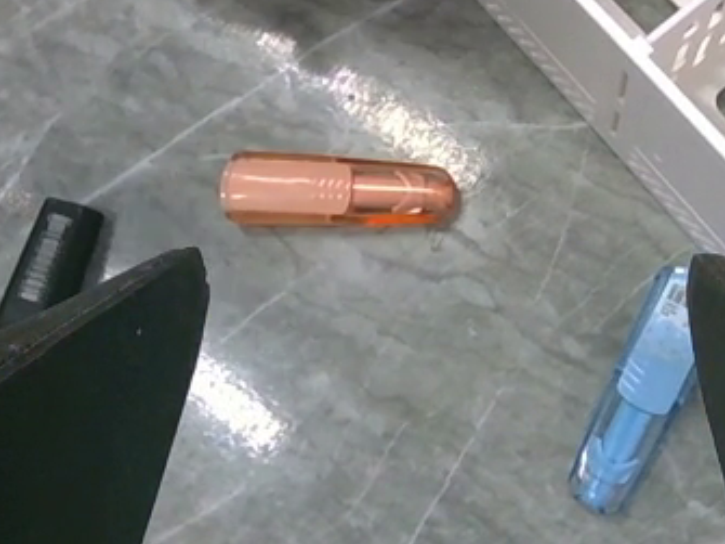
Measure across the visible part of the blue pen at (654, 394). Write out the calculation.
Real size ~ 2.3 cm
Endpoints: (613, 376), (678, 405)
Size in pixels = sqrt((678 - 613)**2 + (405 - 376)**2) = 71 px
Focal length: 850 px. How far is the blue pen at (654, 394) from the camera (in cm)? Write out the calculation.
Depth = focal length * real size / size in pixels = 850 * 2.3 / 71 = 27.5 cm
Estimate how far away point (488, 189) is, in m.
0.31
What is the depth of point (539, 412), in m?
0.29
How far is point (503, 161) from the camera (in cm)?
31.5
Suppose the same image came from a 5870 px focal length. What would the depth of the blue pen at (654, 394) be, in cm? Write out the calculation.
Depth = focal length * real size / size in pixels = 5870 * 2.3 / 71 = 190.2 cm
